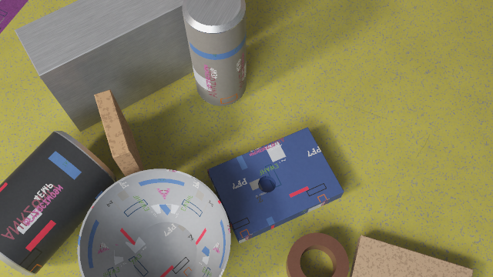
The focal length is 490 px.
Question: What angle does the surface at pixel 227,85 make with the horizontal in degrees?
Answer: 90

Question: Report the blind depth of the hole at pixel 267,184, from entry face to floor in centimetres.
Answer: 1.0

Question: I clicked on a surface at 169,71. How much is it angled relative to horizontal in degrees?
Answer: 90

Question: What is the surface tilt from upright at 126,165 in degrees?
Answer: 0

